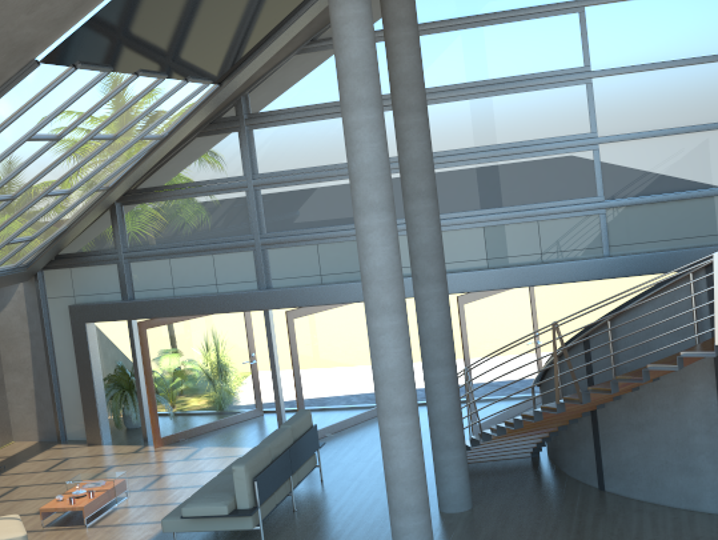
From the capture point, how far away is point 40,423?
1960 centimetres

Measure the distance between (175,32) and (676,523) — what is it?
7.30 meters

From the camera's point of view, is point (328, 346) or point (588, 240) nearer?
point (588, 240)

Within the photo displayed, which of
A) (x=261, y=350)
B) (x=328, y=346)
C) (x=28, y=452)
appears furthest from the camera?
(x=261, y=350)

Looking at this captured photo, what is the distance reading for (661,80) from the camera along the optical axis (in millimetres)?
16080

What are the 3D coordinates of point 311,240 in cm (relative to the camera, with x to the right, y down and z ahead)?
(-71, -43, 1729)

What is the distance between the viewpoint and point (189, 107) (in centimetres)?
1601

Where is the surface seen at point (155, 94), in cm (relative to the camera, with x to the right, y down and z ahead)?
(-250, -216, 1441)

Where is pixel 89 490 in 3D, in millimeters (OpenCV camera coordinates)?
(-3332, 2722, 14509)

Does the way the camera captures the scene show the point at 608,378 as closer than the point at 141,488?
Yes

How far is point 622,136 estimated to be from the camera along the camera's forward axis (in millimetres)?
16168

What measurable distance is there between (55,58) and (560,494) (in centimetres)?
717

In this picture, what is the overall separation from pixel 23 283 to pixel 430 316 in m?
9.10

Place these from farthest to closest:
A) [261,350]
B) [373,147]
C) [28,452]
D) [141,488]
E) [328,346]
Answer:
[261,350], [28,452], [328,346], [141,488], [373,147]

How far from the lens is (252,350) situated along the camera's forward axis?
19.6 meters

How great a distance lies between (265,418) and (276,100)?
5.40 m

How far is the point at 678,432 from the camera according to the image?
12166mm

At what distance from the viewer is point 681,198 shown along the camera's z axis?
16.1 metres

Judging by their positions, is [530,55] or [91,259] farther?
[91,259]

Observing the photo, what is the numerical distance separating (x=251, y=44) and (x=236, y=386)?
641 centimetres

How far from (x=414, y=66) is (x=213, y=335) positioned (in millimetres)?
7696

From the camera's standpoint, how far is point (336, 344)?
17.8 metres

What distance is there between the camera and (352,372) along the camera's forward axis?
59.4 feet
